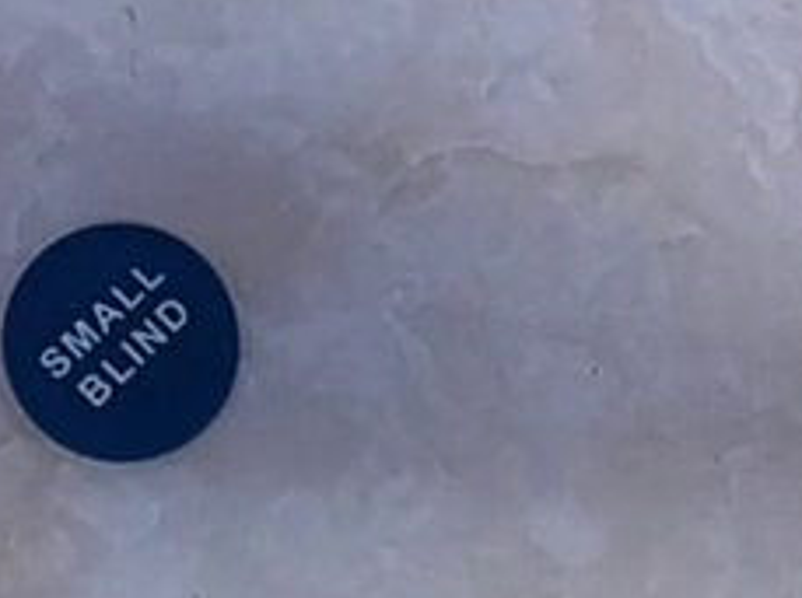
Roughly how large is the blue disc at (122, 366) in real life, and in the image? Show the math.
Actual span ≈ 4.8 cm
Edges: (122, 225), (122, 459)
Span in the image = 459 − 225 = 234 px
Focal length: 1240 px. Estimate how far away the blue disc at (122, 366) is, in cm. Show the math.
Distance from the camera = focal length × actual span / span in the image = 1240 × 4.8 / 234 = 25.4 cm
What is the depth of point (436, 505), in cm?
25.1
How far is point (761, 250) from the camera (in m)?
0.289
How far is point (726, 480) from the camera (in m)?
0.268
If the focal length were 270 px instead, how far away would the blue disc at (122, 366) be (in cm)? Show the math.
Distance from the camera = focal length × actual span / span in the image = 270 × 4.8 / 234 = 5.5 cm
